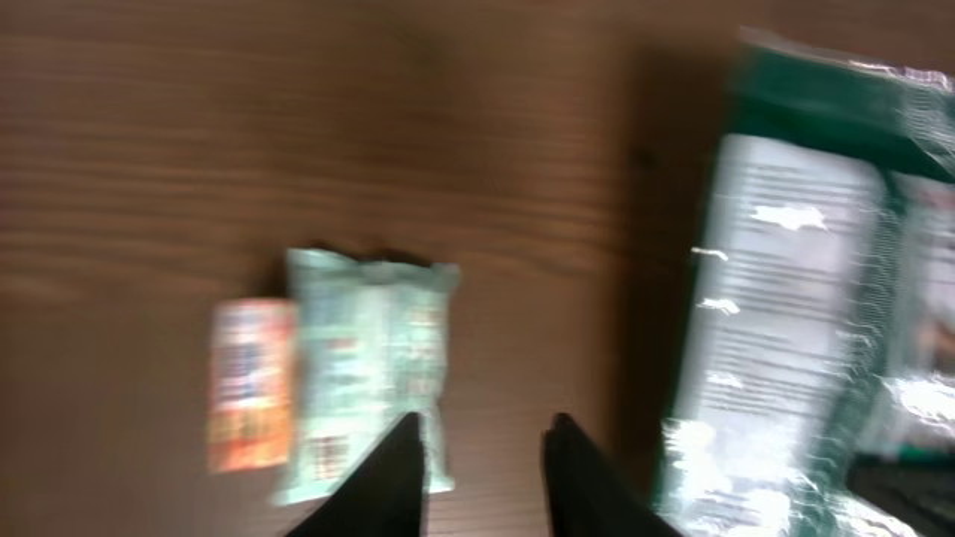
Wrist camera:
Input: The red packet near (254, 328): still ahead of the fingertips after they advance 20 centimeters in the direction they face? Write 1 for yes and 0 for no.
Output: 0
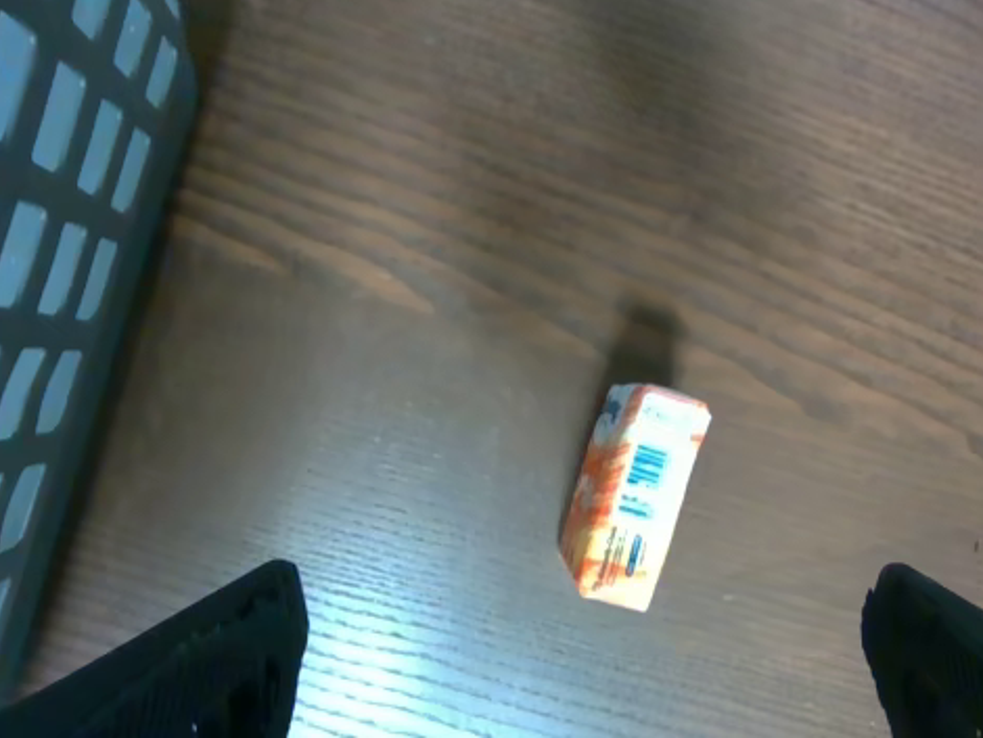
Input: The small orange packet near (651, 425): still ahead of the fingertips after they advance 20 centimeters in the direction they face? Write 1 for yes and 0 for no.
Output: 0
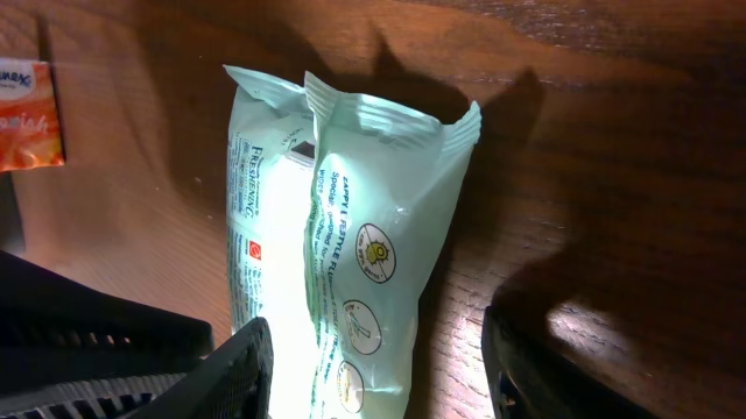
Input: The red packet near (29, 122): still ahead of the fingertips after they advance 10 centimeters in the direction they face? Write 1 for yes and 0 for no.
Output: 1
